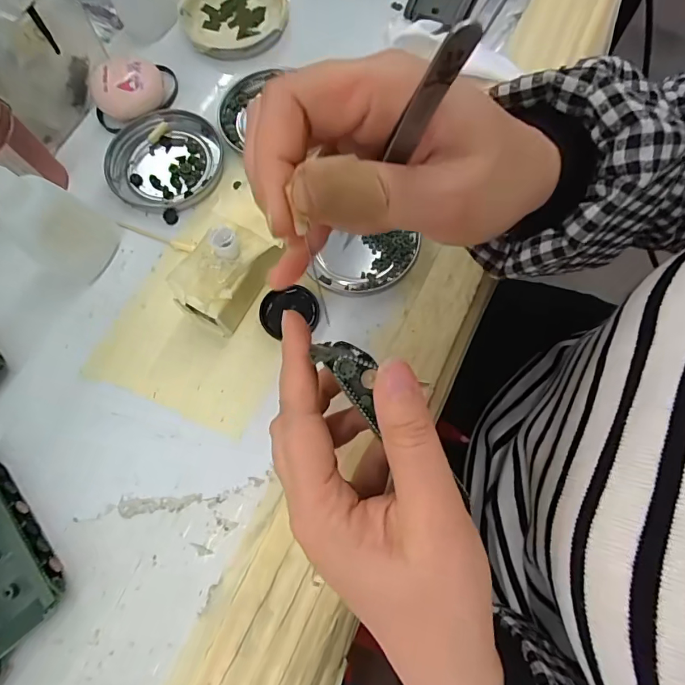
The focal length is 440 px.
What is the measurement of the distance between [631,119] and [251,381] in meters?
0.220

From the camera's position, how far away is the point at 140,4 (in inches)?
12.85

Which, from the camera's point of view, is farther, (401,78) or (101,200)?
(101,200)

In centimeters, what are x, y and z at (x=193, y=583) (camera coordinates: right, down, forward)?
(-7.9, 12.7, 23.4)

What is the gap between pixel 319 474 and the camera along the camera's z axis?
165 millimetres

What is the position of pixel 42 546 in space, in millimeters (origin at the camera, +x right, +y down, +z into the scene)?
(-160, 109, 237)

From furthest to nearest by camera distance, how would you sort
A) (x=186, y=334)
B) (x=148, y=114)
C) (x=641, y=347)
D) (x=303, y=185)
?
(x=148, y=114) → (x=186, y=334) → (x=641, y=347) → (x=303, y=185)

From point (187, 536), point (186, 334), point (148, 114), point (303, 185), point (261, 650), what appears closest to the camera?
point (303, 185)

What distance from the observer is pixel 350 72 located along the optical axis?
0.455 feet

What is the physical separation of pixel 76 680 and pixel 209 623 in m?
0.072

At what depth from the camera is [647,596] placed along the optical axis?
0.475ft

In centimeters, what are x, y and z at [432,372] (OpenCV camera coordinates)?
(5.3, 1.8, 26.3)

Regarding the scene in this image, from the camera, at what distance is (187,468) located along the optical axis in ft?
0.826

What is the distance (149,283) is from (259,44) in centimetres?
20.4

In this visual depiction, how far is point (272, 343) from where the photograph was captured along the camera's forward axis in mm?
268

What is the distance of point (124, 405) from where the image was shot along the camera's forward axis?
26.3 centimetres

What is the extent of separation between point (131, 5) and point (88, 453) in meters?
0.321

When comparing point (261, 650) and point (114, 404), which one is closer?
point (261, 650)

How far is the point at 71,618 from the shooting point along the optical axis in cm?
23.2

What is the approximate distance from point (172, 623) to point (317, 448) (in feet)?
0.474

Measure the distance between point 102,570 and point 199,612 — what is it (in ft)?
0.189

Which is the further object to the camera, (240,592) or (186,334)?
(186,334)

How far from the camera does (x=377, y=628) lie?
164 mm
